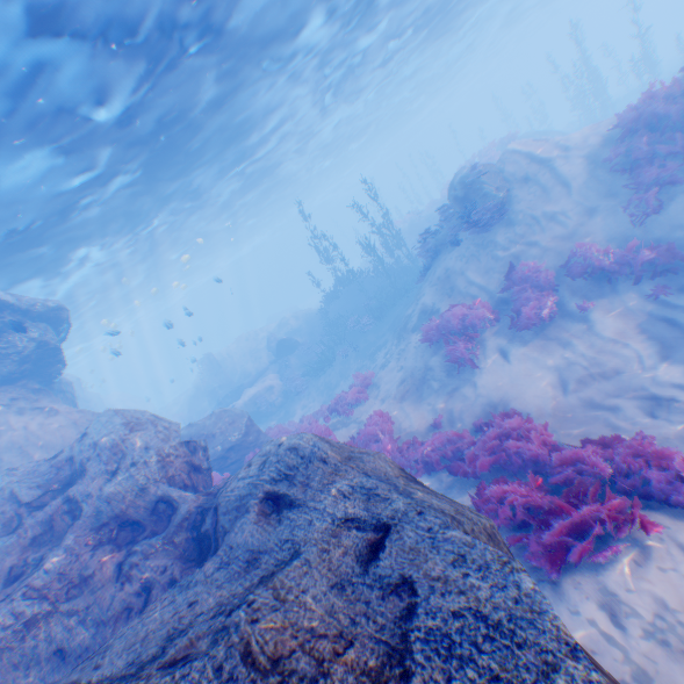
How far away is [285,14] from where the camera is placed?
13.1 meters

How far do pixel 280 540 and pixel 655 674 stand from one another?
4.05 meters

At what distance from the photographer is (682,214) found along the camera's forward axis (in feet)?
32.8

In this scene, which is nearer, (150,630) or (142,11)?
(150,630)

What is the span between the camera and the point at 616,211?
37.1 ft

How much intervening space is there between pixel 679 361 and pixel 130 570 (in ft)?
38.9

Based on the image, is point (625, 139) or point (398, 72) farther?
point (398, 72)

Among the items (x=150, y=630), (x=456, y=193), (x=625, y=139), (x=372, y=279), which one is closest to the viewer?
(x=150, y=630)

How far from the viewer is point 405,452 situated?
10020 mm

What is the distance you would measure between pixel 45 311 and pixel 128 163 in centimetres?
685

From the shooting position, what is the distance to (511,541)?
519 cm

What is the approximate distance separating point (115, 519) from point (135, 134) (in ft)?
43.3

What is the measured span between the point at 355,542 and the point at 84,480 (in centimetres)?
749

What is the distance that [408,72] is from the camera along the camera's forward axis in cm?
3032

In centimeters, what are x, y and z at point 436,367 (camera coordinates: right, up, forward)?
(319, -87, 1248)

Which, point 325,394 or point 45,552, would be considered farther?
point 325,394

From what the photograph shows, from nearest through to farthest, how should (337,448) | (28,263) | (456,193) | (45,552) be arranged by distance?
(337,448)
(45,552)
(456,193)
(28,263)

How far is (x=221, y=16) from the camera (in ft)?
36.9

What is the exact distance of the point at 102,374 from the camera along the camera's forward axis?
208 ft

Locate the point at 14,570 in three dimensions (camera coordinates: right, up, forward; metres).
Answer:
(-6.19, -4.33, 7.15)

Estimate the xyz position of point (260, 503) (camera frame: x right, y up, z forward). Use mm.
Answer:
(-1113, -2225, 5141)

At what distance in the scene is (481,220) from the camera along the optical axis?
46.1ft

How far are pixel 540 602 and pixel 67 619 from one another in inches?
287
